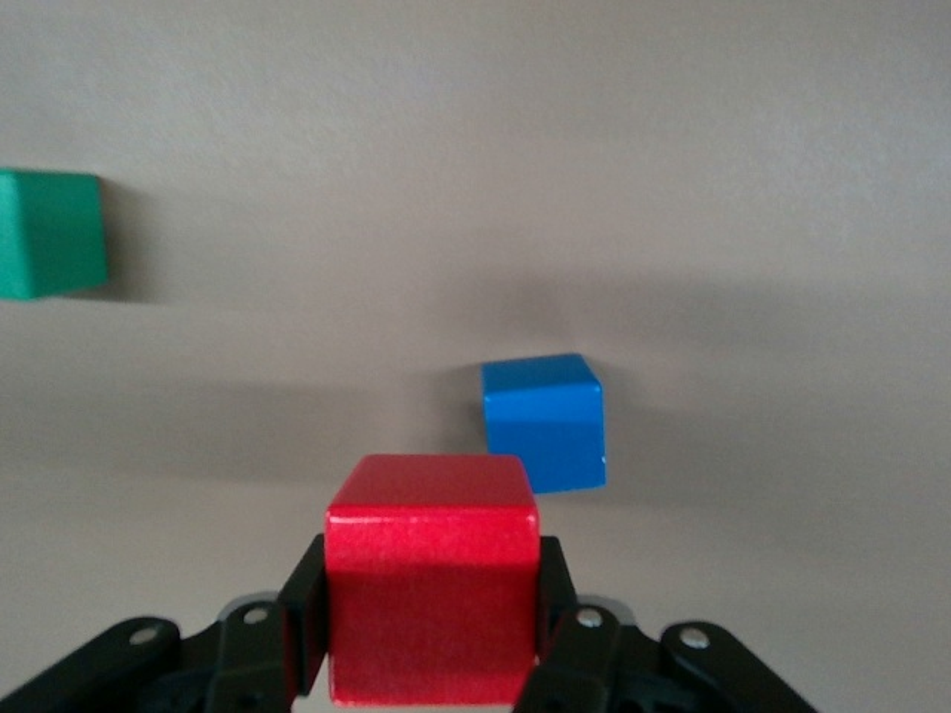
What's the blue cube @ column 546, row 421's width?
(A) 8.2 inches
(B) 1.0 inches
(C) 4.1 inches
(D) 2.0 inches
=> D
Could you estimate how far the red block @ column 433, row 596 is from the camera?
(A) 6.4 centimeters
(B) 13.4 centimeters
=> B
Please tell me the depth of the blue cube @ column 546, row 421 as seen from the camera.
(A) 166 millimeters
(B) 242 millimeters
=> B
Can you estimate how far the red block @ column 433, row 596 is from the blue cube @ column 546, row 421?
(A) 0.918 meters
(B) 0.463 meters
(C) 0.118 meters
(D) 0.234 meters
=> C
